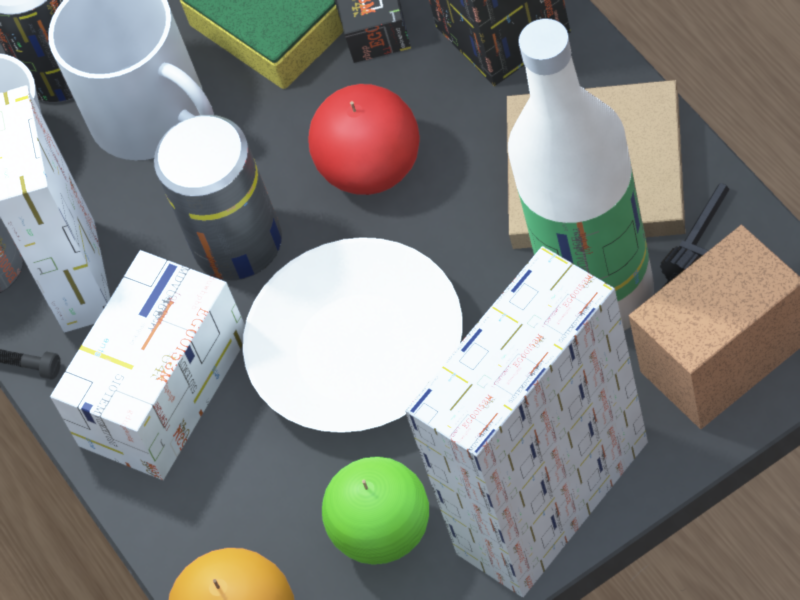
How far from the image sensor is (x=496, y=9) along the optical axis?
205.9 centimetres

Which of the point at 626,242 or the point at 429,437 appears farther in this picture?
the point at 626,242

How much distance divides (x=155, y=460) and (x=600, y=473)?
12.11 inches

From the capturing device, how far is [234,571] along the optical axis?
187.4 centimetres

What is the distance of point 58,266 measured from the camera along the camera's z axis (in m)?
2.011

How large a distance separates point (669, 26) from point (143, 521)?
132.8 cm

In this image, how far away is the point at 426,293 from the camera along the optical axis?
2028mm

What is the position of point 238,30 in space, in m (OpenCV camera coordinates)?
(-0.119, -0.199, 2.142)

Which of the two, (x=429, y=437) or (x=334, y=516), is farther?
(x=334, y=516)

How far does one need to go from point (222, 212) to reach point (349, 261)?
106 millimetres

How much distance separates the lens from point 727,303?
1908mm

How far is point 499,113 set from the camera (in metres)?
2.112

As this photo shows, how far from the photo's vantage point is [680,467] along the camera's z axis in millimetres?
1941

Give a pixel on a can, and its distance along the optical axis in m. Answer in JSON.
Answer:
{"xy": [218, 197], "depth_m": 1.984}

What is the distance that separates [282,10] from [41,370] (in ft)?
1.070

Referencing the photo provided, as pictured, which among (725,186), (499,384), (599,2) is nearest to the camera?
(499,384)

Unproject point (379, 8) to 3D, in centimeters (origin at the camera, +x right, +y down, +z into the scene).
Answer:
(-1.5, -21.4, 213.2)

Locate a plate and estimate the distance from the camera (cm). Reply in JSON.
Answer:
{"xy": [350, 333], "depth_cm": 203.4}

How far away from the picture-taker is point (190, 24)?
219.8cm
